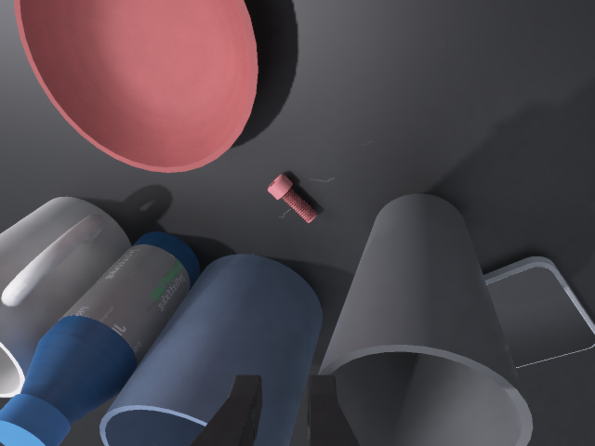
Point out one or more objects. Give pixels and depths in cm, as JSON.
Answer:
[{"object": "cup", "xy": [429, 313], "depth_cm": 13.3}, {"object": "bolt", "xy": [291, 197], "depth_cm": 22.7}, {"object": "bottle", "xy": [99, 341], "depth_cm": 20.7}, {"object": "bowl", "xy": [146, 74], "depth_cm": 21.5}, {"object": "mug", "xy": [218, 346], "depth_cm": 20.7}]

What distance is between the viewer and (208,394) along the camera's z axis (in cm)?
18.6

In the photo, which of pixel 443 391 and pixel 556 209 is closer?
pixel 443 391

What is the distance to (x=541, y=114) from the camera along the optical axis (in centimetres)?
18.3

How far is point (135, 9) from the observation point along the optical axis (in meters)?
0.198

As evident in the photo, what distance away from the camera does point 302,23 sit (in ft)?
0.613

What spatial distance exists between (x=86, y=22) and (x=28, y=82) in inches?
2.55

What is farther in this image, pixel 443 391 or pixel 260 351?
pixel 260 351

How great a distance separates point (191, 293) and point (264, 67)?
0.458 ft

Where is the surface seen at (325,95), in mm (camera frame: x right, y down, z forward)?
(14, -62, 202)

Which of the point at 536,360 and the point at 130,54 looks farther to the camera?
the point at 536,360

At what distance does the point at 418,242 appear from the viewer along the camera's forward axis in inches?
6.82

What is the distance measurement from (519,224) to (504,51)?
86mm

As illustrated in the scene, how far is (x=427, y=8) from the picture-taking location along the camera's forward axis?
17.2 centimetres

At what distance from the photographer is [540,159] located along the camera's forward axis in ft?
0.633

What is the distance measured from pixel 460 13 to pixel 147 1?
0.458 ft

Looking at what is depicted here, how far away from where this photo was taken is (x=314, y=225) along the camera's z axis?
0.801ft

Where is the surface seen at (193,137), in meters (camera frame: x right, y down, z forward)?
(-0.054, -0.044, 0.216)
